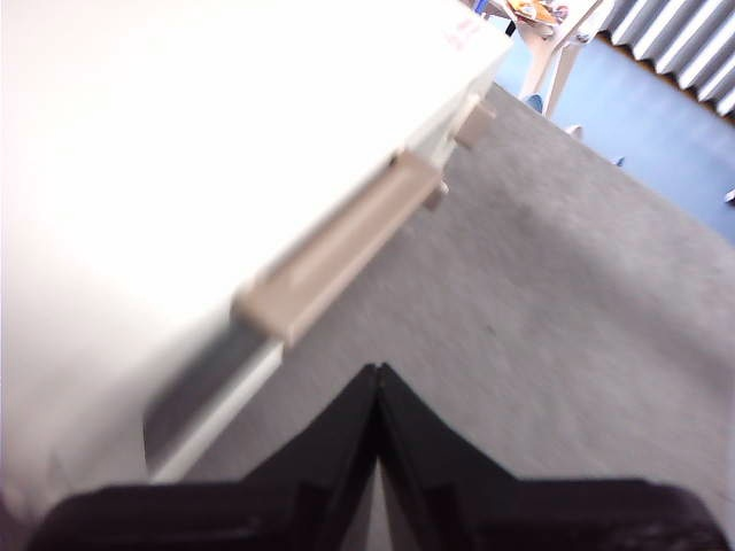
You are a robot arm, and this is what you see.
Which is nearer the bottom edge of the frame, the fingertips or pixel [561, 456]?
Pixel [561, 456].
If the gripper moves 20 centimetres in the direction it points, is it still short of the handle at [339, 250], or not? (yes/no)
No.
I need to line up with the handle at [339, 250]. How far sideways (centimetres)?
left: 1.7
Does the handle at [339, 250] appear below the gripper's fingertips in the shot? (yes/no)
No.
